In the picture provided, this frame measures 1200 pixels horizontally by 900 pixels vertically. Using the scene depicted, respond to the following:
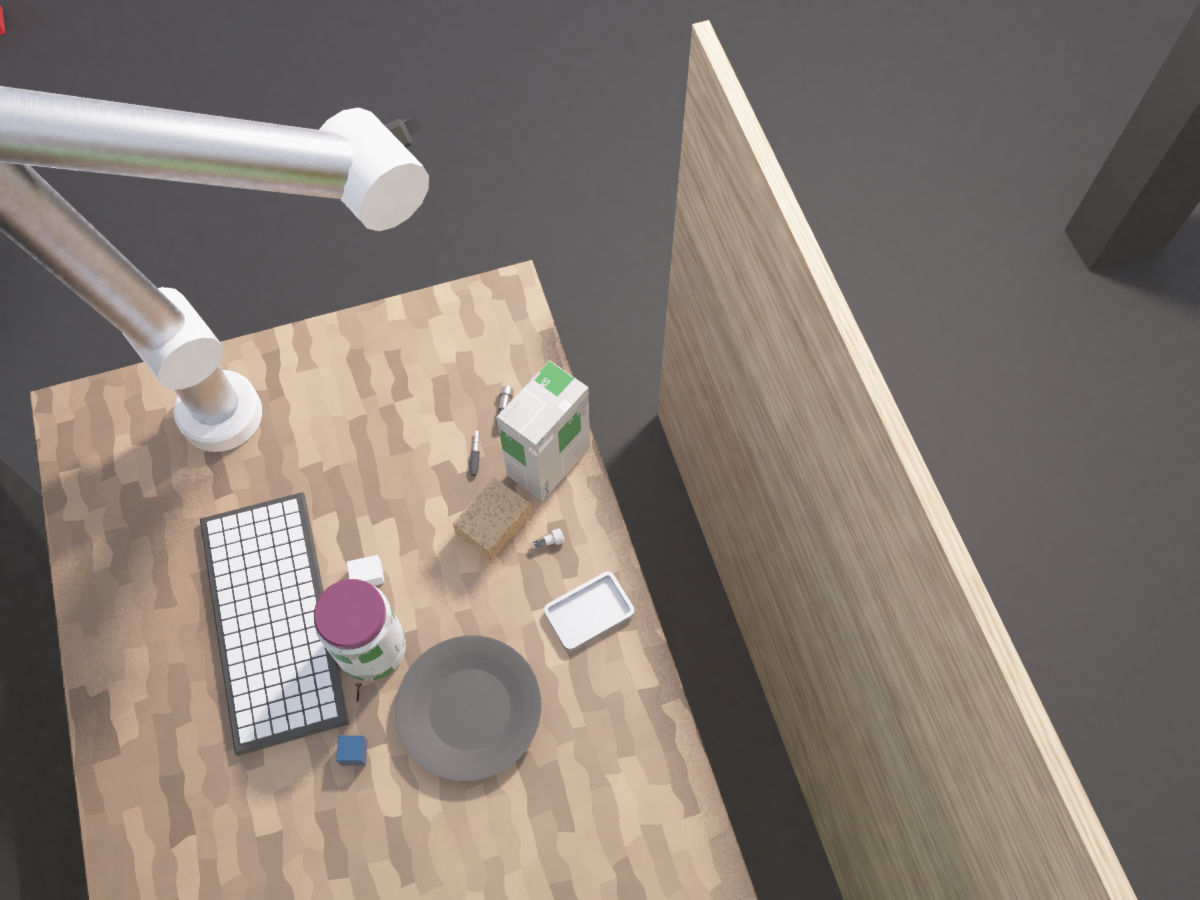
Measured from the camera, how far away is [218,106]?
8.312 feet

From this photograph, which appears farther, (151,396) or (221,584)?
(151,396)

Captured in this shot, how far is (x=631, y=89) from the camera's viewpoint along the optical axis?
8.370 ft

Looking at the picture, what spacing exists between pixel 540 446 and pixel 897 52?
5.652 feet

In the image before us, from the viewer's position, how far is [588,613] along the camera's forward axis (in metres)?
1.385

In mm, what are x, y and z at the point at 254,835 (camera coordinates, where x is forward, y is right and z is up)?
(1278, -384, -428)

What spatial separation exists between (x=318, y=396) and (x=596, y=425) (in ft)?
2.495

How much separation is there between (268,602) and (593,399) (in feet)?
3.139

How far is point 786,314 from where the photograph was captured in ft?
4.229

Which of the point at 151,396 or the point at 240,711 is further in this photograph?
the point at 151,396

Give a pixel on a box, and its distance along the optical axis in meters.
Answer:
(492,518), 1.405 meters

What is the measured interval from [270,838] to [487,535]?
417mm

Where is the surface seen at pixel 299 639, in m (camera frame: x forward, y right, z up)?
(1.358, -0.355, -0.224)

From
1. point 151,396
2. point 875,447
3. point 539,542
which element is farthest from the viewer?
point 151,396

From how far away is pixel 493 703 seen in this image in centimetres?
133.7

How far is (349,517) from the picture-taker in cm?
144.4

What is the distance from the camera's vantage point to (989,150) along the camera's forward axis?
247.3cm

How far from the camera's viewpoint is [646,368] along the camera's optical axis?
7.350 feet

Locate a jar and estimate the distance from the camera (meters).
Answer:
(359, 629), 1.239 meters
